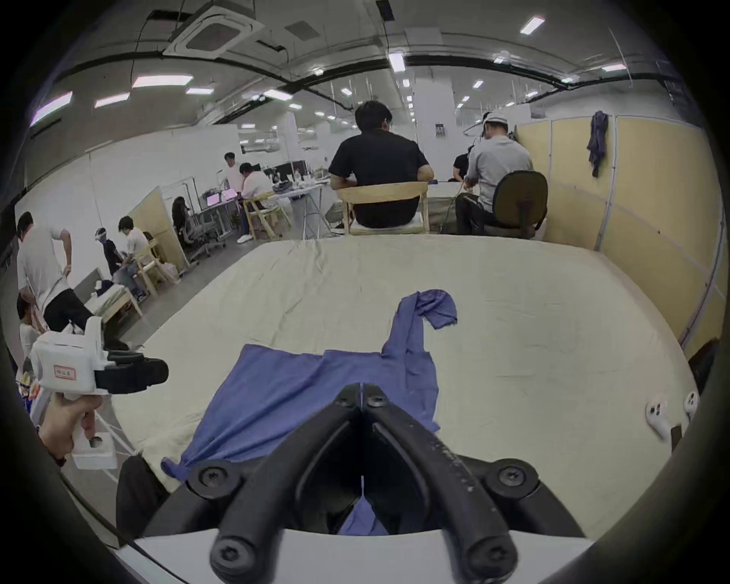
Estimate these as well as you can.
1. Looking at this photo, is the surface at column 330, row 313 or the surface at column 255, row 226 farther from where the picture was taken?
the surface at column 255, row 226
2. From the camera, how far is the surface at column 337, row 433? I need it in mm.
71 millimetres
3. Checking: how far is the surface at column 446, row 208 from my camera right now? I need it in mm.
1720 millimetres
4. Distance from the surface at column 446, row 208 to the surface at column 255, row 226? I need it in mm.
2905 millimetres
